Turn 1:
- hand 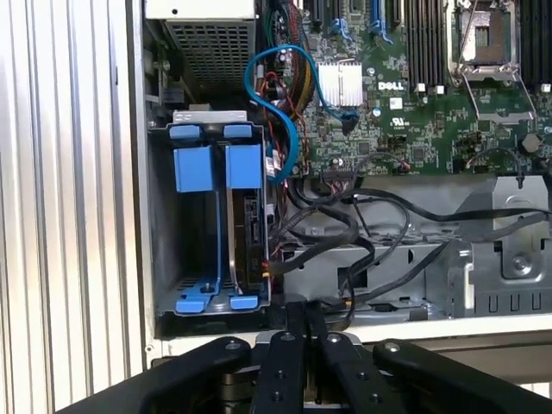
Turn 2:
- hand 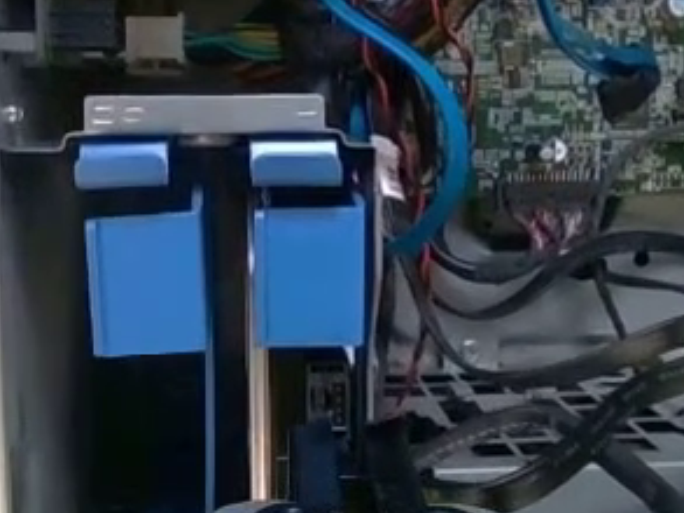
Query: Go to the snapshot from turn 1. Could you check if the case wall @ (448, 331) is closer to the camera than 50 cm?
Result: yes
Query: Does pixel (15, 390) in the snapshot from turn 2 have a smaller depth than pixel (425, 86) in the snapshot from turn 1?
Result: yes
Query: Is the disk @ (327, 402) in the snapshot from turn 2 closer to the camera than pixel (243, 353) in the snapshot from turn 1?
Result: no
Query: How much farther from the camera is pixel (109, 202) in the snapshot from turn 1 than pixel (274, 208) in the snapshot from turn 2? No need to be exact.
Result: 17 cm
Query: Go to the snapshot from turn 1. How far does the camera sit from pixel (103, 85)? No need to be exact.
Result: 34 cm
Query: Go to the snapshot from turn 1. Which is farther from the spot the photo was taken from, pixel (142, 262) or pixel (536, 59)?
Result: pixel (536, 59)
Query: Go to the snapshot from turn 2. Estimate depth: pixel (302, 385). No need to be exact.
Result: 19 cm
